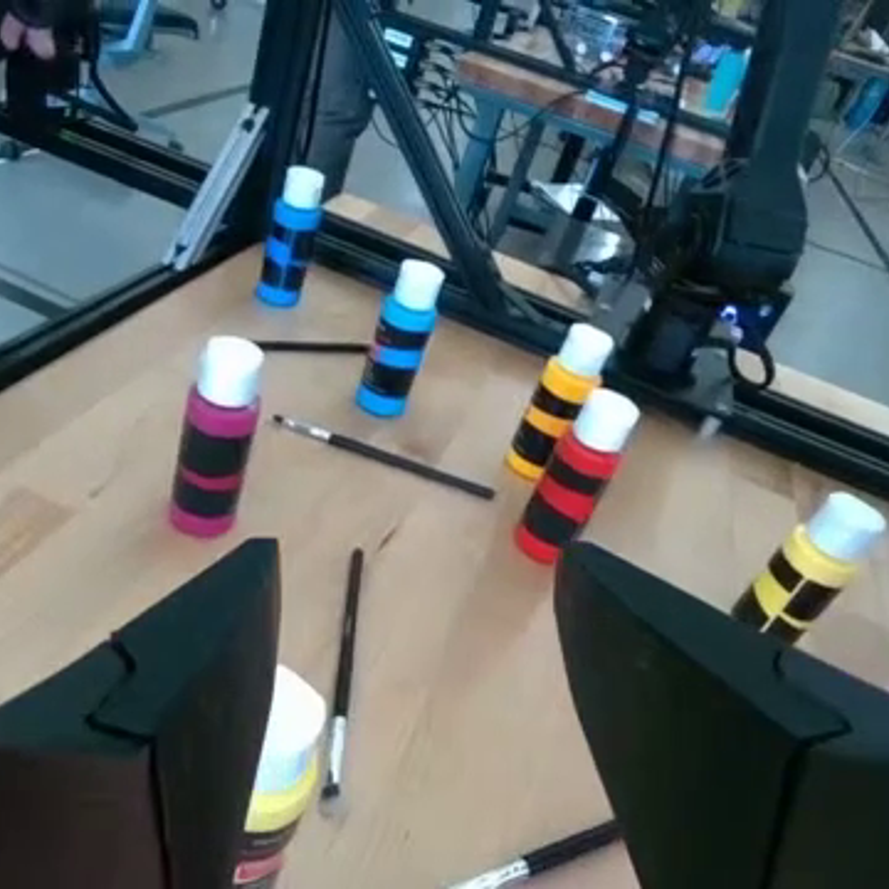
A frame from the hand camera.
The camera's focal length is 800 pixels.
Which sideways direction should the gripper take to stay clear of the red bottle located at (584, 465)?
[1] left [2] right
[1] left

Does shifting the gripper leftward increase its distance from the yellow bottle located at (571, 374)?
[1] No [2] Yes
[2] Yes

Picture the gripper moving 60cm forward the way it points: would its fingertips end up past the red bottle located at (584, 465)?
[1] No [2] Yes
[2] Yes

